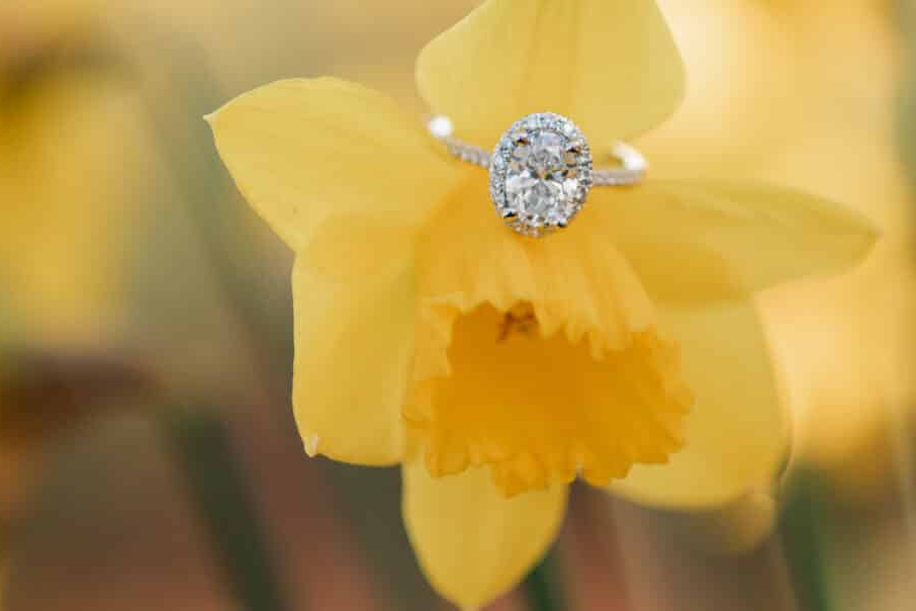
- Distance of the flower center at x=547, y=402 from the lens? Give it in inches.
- 5.5 inches
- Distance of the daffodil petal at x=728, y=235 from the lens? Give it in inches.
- 5.4 inches
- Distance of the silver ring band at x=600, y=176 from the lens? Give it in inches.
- 5.2 inches
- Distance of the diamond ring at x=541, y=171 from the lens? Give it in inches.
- 4.9 inches
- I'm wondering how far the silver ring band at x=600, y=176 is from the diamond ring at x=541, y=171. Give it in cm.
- 0.9 centimetres
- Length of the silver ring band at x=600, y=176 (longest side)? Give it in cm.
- 2.0 centimetres
